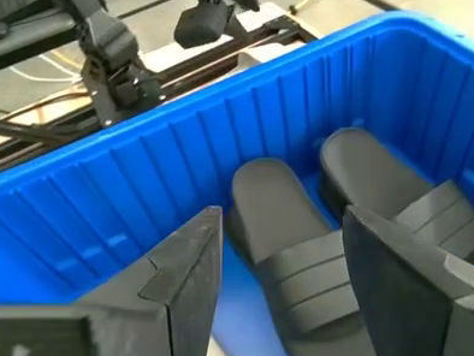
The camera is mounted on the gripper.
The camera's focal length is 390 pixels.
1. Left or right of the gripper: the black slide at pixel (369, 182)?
right
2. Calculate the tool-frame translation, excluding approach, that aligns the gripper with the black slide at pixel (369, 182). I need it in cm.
12.2 cm right / 12.6 cm down
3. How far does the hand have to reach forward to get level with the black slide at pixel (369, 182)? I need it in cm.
approx. 30.3 cm
